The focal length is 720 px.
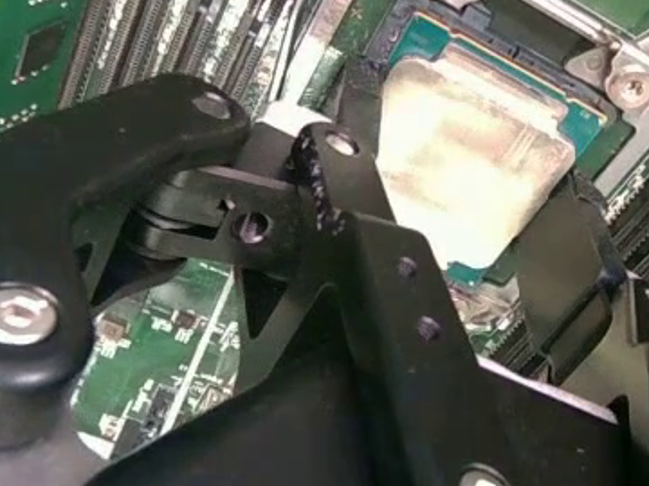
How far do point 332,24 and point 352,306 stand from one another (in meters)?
0.075

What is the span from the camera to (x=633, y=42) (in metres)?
0.130

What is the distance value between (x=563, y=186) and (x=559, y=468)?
0.077 meters

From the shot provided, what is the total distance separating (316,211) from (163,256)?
23mm

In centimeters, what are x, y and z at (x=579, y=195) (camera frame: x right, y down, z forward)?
(5.0, -0.9, 13.6)

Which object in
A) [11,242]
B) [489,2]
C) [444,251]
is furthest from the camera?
[444,251]

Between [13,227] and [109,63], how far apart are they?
0.086 m

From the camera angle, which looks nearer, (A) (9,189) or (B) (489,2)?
(A) (9,189)

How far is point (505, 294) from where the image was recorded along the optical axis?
175 mm

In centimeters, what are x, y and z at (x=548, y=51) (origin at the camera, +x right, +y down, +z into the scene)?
(4.5, -3.8, 13.7)

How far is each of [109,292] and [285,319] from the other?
0.082 feet

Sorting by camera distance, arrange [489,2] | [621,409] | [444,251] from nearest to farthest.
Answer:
[621,409]
[489,2]
[444,251]

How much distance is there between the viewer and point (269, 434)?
6.8 cm

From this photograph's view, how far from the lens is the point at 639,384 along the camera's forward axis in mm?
92

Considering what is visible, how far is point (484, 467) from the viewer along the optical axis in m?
0.065

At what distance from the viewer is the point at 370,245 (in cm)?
8.6

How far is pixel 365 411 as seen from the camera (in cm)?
7.3

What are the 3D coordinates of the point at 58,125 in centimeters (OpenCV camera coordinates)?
(-3.1, -1.4, 8.9)

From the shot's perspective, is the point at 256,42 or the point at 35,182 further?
the point at 256,42

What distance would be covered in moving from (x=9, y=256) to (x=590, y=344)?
0.278 ft

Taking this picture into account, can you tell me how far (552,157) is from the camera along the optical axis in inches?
5.52

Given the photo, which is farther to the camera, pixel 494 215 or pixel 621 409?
pixel 494 215

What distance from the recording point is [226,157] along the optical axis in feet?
0.352
